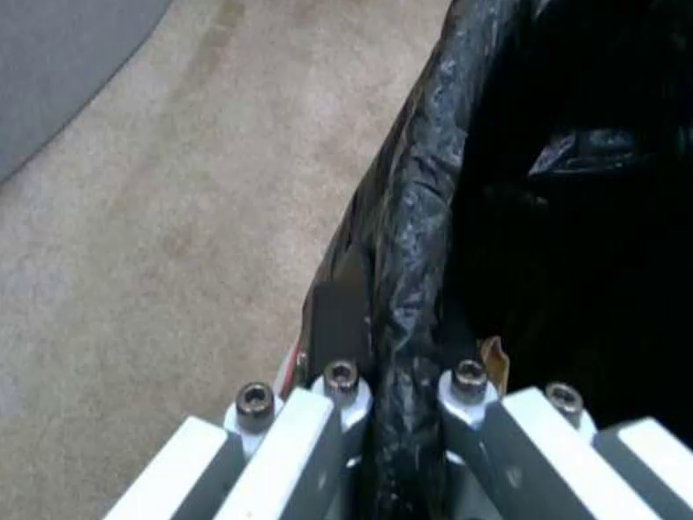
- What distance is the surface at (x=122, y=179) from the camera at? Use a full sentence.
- Measured from the camera, the surface at (x=122, y=179) is 542 millimeters away.
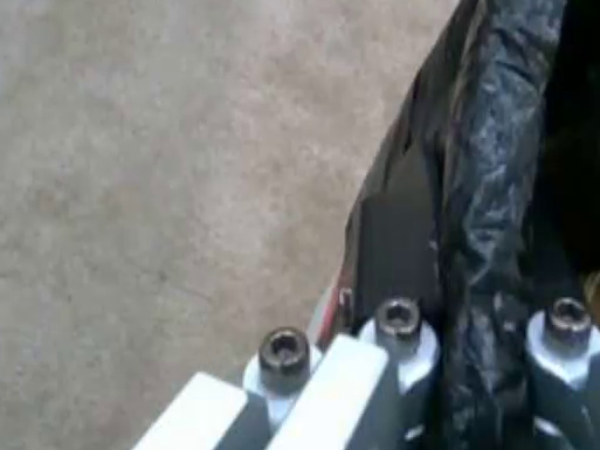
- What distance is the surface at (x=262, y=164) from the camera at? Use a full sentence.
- Measured from the camera, the surface at (x=262, y=164) is 569 millimeters away.
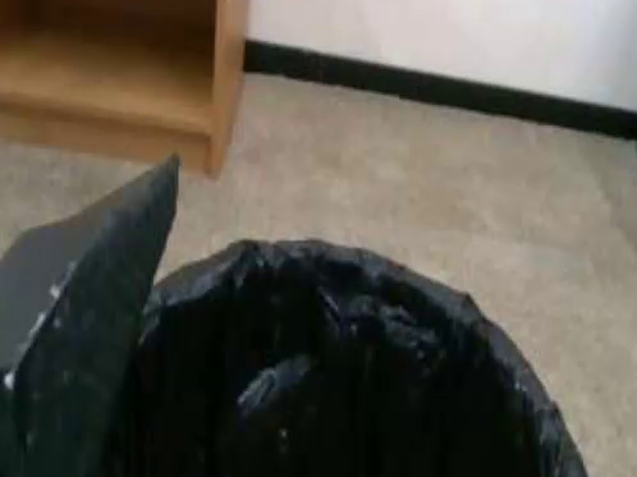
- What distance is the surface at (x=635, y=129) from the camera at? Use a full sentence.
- Measured from the camera, the surface at (x=635, y=129) is 1254 millimeters away.
